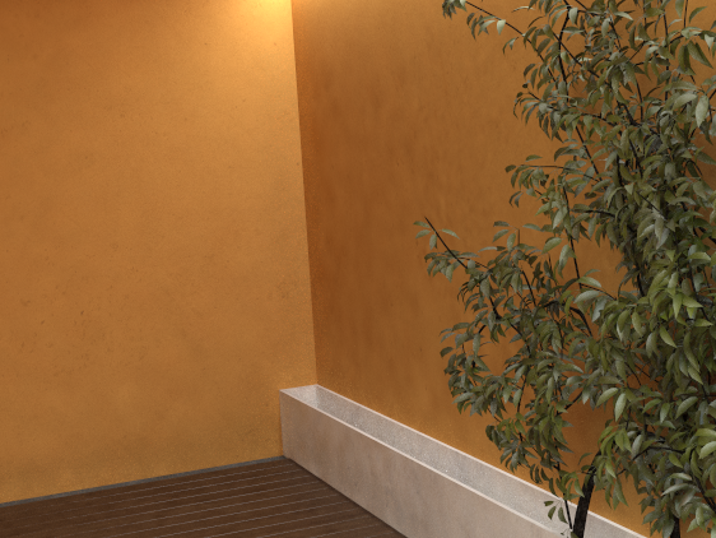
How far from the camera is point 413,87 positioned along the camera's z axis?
5335 mm

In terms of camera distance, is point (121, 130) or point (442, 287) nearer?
point (442, 287)

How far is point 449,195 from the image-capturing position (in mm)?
5125

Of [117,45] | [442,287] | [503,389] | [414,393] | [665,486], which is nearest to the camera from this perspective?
[665,486]

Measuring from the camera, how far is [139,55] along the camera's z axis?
635cm

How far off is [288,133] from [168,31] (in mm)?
934

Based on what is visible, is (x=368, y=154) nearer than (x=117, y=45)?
Yes

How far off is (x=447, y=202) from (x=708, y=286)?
1.98 metres

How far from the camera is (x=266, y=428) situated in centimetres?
684

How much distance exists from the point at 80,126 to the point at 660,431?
3.85 m

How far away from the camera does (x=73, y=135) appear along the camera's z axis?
6240mm

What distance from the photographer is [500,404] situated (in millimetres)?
4058

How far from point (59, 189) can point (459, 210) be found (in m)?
2.43

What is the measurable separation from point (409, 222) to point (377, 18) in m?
1.04

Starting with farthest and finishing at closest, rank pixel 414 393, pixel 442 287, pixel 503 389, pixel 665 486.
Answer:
pixel 414 393, pixel 442 287, pixel 503 389, pixel 665 486

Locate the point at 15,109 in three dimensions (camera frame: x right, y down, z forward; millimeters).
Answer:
(-1884, -879, 6105)

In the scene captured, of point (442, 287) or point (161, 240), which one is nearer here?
point (442, 287)

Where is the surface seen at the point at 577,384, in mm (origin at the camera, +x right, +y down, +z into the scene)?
(742, 388, 3897)

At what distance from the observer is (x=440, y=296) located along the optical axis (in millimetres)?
5313

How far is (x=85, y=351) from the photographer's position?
637 cm

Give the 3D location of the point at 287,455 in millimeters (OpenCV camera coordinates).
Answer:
(-427, 1116, 6826)

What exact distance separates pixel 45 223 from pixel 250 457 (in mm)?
1854

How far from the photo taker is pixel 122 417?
21.3 feet
